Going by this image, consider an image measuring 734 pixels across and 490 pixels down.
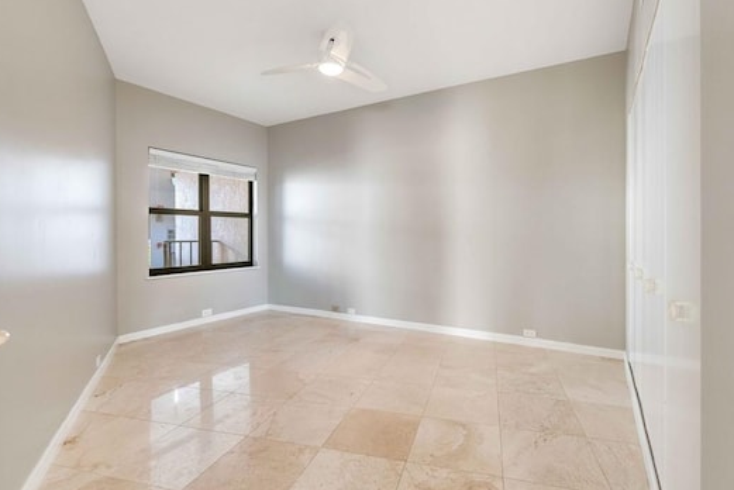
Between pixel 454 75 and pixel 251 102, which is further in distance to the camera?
pixel 251 102

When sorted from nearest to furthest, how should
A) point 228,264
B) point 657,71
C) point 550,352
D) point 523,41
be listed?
point 657,71 → point 523,41 → point 550,352 → point 228,264

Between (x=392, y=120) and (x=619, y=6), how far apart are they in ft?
8.15

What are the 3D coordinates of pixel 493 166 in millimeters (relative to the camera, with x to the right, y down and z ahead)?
(1432, -885, 3671)

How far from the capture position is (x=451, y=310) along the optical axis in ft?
13.2

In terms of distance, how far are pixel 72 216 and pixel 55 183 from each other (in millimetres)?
384

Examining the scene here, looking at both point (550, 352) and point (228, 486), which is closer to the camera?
point (228, 486)

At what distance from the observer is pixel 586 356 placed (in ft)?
10.6

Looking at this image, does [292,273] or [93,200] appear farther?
[292,273]

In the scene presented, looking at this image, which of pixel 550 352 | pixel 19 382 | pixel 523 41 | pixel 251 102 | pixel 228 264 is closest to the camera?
pixel 19 382

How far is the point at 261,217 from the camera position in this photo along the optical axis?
214 inches

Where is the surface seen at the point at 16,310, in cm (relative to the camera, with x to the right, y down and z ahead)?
(-163, 30, 170)

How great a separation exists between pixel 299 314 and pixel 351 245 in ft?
4.53

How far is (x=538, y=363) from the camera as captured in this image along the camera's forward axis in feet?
10.2

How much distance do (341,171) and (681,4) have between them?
3993 mm

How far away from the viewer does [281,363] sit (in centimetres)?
332

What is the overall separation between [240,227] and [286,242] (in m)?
0.77

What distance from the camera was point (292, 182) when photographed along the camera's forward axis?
17.2 feet

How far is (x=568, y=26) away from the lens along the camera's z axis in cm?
262

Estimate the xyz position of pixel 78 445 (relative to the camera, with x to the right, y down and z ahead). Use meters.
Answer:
(-1.64, 1.14, 2.10)

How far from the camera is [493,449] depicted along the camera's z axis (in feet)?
6.32

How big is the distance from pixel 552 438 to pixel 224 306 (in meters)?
4.29

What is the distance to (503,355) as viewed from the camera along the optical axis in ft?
11.0
